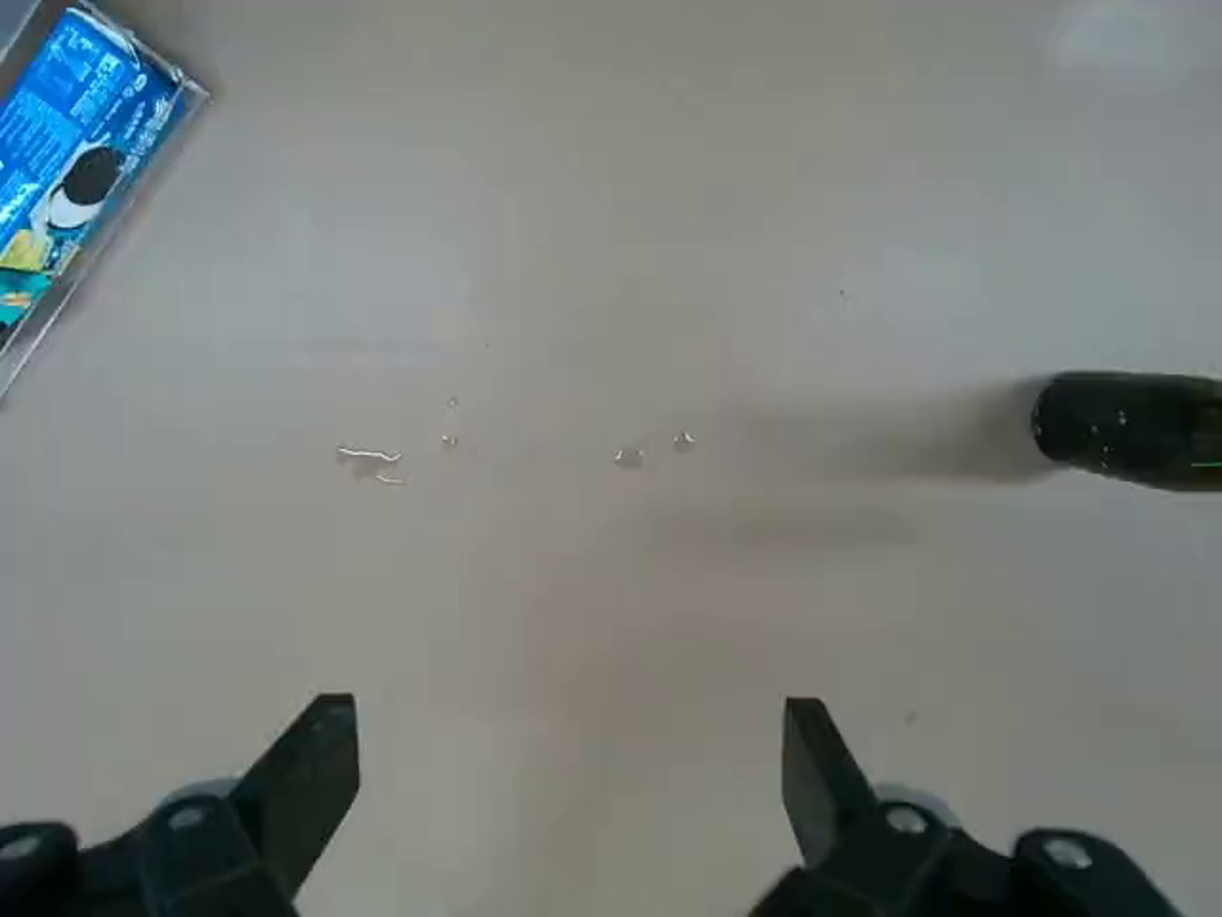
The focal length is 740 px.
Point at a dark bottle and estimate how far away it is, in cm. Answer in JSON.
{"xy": [1142, 428], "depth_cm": 53.2}
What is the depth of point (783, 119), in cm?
60.0
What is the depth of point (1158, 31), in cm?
60.6
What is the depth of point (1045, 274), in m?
0.63
